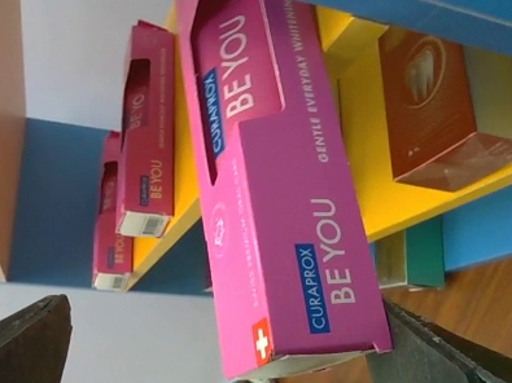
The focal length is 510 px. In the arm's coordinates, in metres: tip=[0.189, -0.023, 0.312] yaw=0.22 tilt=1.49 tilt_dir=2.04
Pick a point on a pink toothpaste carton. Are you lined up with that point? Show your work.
Pink toothpaste carton: pixel (298, 299)
Spot straight below the gripper: (216, 310)
Gap right in the picture ≈ 0.032 m
Gap up in the picture ≈ -0.006 m (measured in the arm's xy plane; from this camera angle, the point appears above the landing spot)
Picture right, in the arm's axes = (cos(yaw), sin(yaw)) = (cos(0.22), sin(0.22)) = (0.976, 0.218)
Picture up, in the arm's axes = (-sin(yaw), cos(yaw)) = (-0.218, 0.976)
Move = gap right × picture right + gap up × picture up = 0.032 × (0.976, 0.218) + (-0.006) × (-0.218, 0.976) = (0.033, 0.001) m
Goal = tip + move = (0.189, -0.023) + (0.033, 0.001) = (0.222, -0.022) m
Distance to move = √(0.033² + 0.001²) = 0.033 m
Lined up (within 0.02 m)? 0.033 ≥ 0.02, so no
